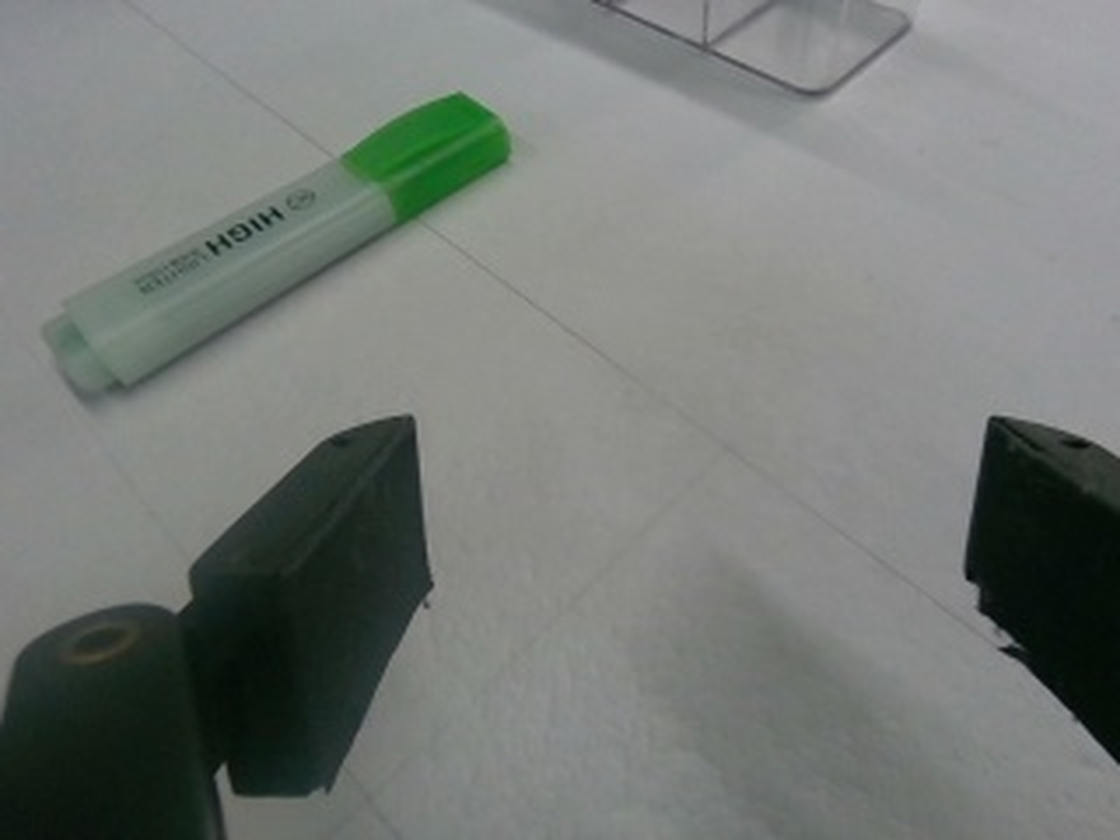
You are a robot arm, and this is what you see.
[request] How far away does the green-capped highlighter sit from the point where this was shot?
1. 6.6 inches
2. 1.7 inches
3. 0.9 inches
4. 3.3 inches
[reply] 1
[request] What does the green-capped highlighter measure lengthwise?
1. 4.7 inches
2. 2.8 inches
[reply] 1
